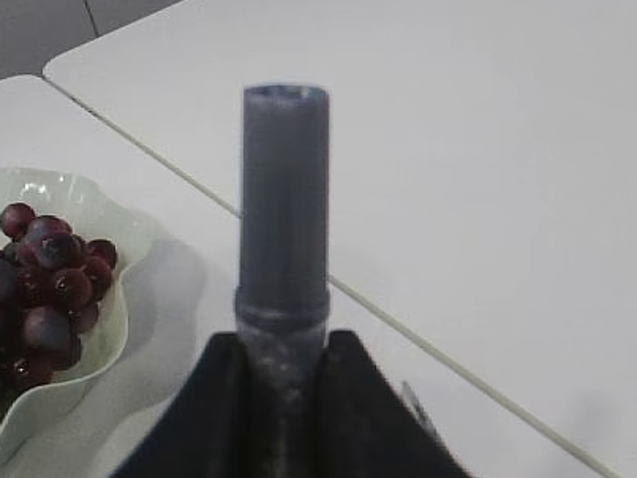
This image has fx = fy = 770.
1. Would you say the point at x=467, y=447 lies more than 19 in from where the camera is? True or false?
false
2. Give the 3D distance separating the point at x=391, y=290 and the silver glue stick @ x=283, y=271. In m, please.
0.309 m
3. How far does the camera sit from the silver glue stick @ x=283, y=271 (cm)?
10.3 cm
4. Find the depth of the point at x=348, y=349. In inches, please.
4.4 in
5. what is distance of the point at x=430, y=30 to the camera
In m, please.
0.635 m
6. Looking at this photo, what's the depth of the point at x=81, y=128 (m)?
0.596 m
